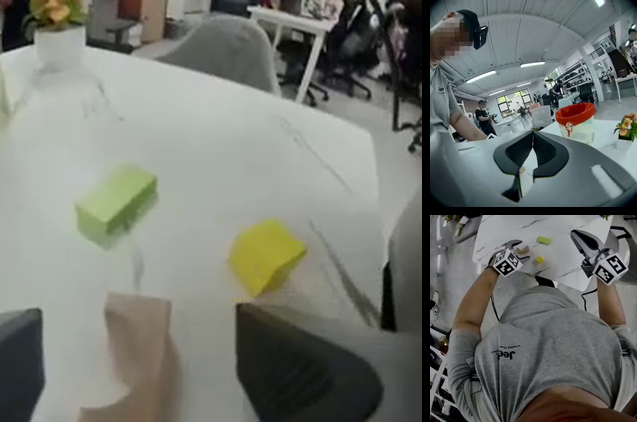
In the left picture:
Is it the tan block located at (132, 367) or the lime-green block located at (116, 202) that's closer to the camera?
tan block

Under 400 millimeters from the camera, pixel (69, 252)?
Yes

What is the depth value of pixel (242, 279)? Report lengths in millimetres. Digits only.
173

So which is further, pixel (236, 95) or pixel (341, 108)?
pixel (341, 108)

